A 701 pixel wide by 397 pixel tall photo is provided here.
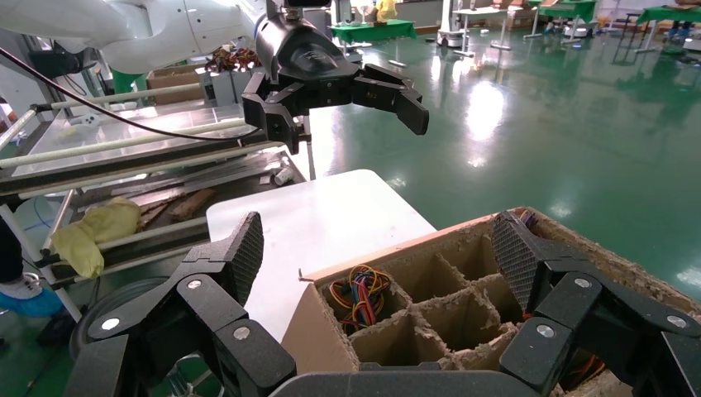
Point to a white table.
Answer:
(314, 224)

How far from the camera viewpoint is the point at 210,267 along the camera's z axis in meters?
0.109

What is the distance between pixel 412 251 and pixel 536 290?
410 millimetres

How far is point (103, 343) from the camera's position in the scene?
0.079m

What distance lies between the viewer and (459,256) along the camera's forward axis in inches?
22.00

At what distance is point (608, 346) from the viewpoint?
0.309 feet

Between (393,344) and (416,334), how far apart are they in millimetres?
39

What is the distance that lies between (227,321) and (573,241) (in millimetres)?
569

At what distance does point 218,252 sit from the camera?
11.8 cm

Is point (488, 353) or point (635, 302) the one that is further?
point (488, 353)

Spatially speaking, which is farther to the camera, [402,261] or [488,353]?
[402,261]

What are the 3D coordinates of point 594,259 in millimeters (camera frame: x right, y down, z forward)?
(340, 80, 502)

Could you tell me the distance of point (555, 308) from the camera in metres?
0.087

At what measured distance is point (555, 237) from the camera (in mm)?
549

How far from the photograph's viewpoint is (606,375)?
353mm

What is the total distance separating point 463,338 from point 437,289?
0.076 m

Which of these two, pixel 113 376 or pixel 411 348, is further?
pixel 411 348

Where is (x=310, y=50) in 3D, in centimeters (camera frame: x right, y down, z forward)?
(-4.1, -14.8, 34.9)
